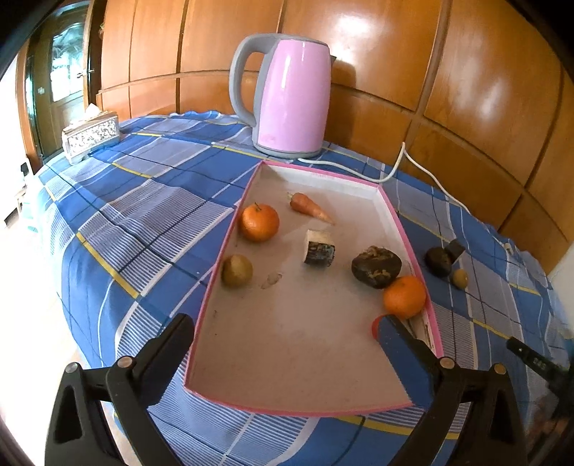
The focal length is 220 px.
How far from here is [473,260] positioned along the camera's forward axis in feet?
0.94

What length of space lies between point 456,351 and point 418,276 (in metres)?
0.10

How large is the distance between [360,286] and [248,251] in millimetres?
113

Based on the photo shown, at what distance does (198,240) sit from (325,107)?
1.088 ft

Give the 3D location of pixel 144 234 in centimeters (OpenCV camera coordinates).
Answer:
(-15.5, -1.7, 20.7)

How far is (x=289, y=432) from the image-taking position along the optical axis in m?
0.11

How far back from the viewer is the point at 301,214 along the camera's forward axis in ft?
0.87

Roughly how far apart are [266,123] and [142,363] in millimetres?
395

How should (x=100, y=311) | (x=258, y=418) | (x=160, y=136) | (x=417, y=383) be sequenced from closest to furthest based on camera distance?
(x=417, y=383) → (x=258, y=418) → (x=100, y=311) → (x=160, y=136)

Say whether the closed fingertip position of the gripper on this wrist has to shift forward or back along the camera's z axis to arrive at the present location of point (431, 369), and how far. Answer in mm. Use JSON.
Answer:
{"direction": "back", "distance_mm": 72}

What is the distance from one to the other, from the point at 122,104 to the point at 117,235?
1.04m

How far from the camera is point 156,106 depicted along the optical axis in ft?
2.06

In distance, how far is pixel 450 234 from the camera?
1.060ft

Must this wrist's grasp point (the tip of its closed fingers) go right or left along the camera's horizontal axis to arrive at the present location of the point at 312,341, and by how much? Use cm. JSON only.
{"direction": "right", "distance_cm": 2.1}

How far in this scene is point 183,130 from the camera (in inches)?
18.63

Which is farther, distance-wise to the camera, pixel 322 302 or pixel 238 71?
pixel 238 71

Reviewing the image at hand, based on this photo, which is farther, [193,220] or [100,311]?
[193,220]

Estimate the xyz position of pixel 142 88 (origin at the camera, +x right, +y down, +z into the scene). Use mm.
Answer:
(-599, -678, 586)

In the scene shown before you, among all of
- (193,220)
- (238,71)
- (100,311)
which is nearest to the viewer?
(100,311)

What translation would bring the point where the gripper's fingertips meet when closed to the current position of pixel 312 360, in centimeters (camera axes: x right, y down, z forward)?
(2.1, 4.7, 1.7)

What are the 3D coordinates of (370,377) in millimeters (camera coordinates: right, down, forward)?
(66, 100, 141)

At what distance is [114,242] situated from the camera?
0.633 ft

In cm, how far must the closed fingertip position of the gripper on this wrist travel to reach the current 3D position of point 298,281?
6.7

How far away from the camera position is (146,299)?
15.9cm

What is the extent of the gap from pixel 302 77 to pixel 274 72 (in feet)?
0.16

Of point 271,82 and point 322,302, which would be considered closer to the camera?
point 322,302

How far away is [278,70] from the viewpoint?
0.28 m
